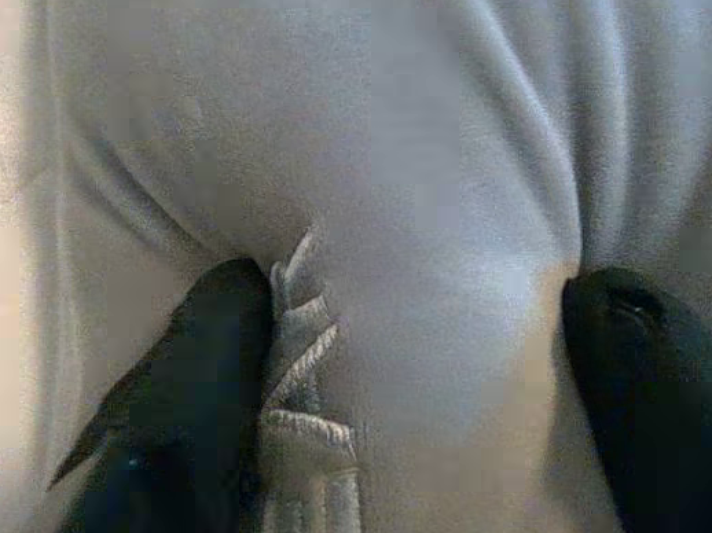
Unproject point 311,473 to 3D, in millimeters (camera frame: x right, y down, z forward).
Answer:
(-6, 27, 74)

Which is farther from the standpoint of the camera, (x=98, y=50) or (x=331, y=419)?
(x=98, y=50)

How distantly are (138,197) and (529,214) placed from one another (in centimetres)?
6.9

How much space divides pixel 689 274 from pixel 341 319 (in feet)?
0.20

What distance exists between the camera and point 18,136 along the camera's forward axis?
0.569 feet

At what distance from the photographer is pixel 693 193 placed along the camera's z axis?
0.09 metres

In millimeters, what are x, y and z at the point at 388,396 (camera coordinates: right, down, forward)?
(4, 17, 75)

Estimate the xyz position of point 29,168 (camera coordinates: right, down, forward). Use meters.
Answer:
(-0.098, -0.029, 0.169)

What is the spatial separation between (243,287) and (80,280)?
0.04 m

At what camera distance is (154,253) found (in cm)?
10.3

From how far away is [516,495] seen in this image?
7.4cm

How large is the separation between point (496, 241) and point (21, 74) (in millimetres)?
175

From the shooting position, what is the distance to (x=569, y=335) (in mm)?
86

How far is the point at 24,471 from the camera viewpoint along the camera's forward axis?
0.429 feet

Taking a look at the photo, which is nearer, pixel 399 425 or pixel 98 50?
pixel 399 425

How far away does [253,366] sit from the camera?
0.256 ft

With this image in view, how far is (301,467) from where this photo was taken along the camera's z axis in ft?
0.24

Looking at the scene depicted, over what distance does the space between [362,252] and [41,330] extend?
0.10 metres

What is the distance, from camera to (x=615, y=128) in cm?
9.1

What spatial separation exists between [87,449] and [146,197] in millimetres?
52
